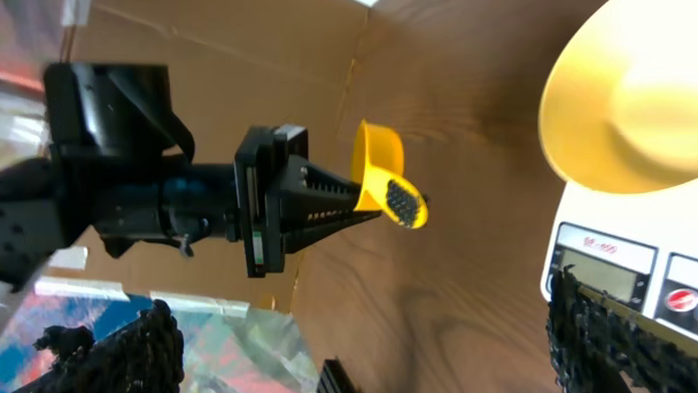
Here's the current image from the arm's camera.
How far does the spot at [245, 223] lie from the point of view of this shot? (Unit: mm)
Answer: about 253 millimetres
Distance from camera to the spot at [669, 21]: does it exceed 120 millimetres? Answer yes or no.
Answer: yes
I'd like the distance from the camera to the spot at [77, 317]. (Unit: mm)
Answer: about 840 millimetres
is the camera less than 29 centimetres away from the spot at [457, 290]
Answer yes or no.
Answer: no
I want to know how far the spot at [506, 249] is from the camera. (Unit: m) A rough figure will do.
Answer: about 0.34 metres
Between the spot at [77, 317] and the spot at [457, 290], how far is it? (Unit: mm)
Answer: about 873 millimetres
